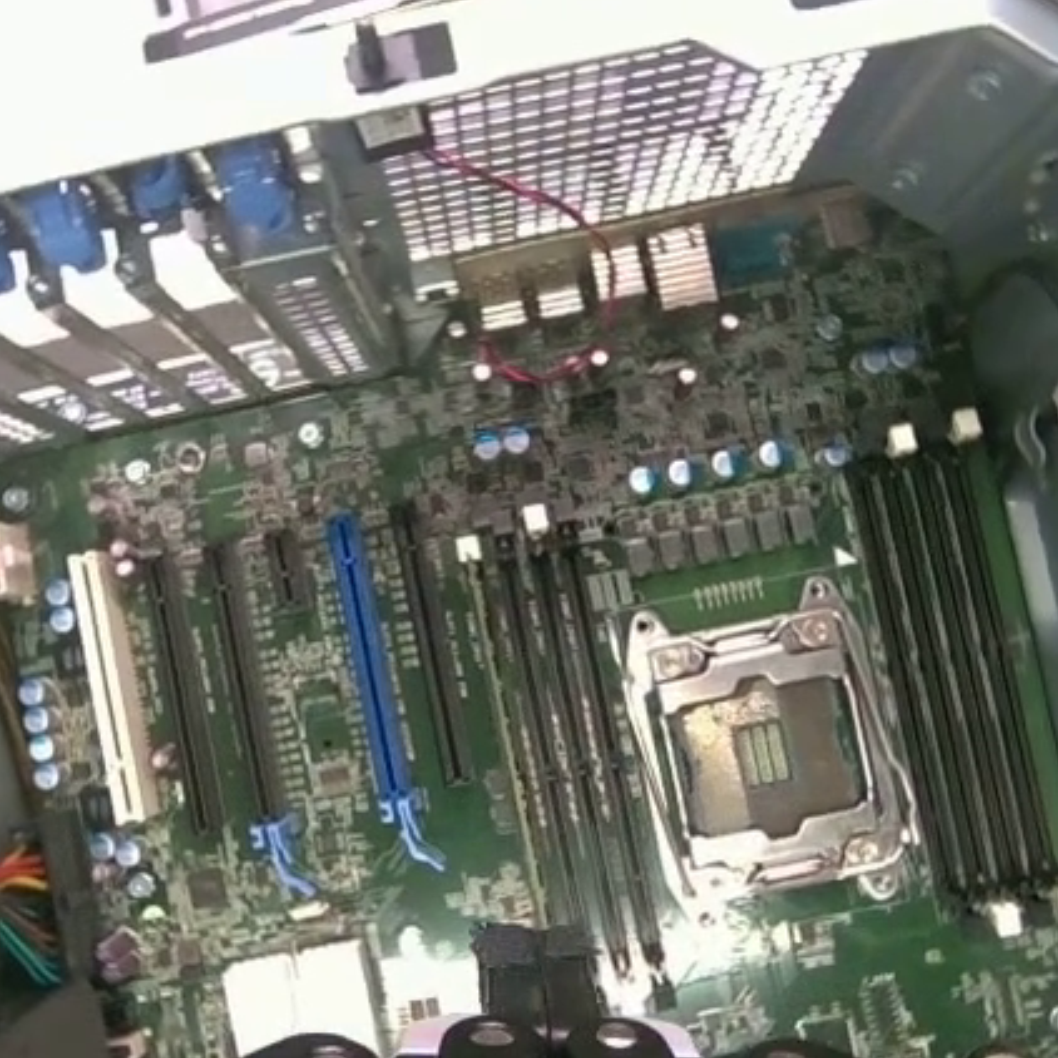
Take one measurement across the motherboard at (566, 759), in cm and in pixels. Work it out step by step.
True size: about 31.5 cm
Edges: (53, 870), (1036, 659)
Apparent size = sqrt((1036 - 53)^2 + (870 - 659)^2) = 1005 px
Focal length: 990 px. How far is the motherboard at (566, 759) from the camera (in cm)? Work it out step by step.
Depth = focal length * true size / apparent size = 990 * 31.5 / 1005 = 31.0 cm
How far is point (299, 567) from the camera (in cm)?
31.7
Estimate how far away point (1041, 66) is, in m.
0.188
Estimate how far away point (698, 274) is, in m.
0.290
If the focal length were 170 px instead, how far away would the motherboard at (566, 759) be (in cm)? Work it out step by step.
Depth = focal length * true size / apparent size = 170 * 31.5 / 1005 = 5.3 cm
